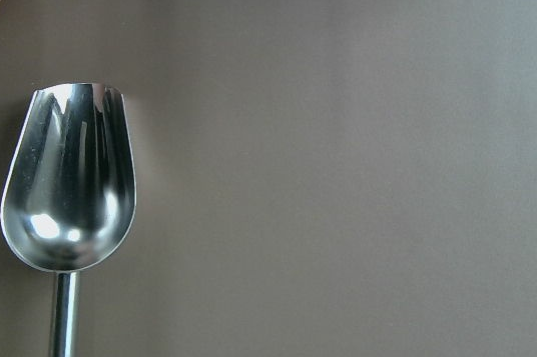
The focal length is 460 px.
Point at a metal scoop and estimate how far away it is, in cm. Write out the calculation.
Location: (68, 201)
Opposite edges: (1, 214), (120, 244)
Size in the image = √((120 - 1)² + (244 - 214)²) = 123 px
Real size ≈ 9.0 cm
Depth = focal length · real size / size in the image = 460 · 9.0 / 123 = 33.7 cm
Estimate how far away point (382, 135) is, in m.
0.384
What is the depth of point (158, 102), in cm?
38.4
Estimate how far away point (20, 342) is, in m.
0.371
